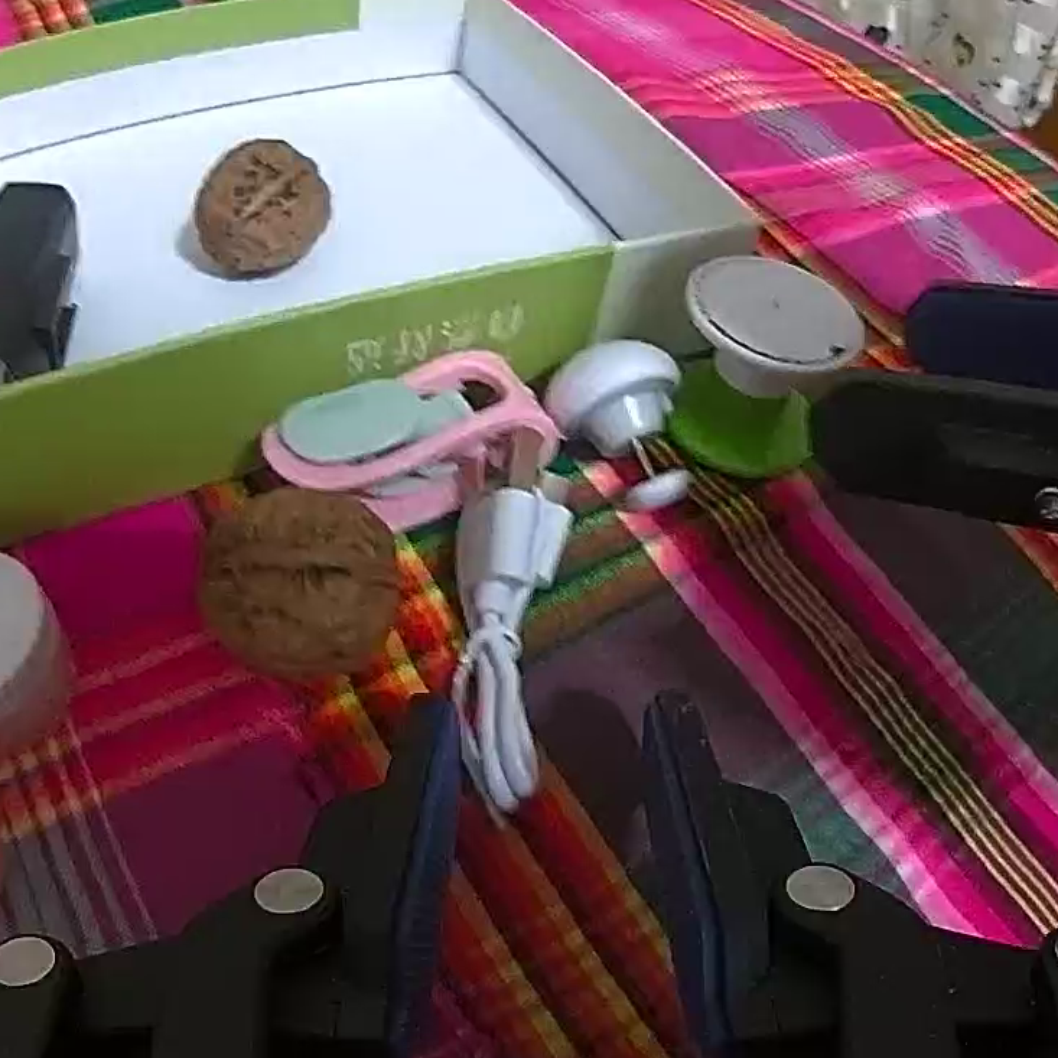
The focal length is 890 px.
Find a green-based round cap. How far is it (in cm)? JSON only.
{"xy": [759, 365], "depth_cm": 14.7}
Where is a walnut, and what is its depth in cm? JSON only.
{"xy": [264, 207], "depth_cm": 17.4}
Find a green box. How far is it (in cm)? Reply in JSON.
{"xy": [117, 409], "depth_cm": 12.8}
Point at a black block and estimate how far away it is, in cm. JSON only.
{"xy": [2, 300], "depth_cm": 13.8}
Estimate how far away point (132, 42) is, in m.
0.207
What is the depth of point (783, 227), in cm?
23.6
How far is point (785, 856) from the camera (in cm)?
8.4
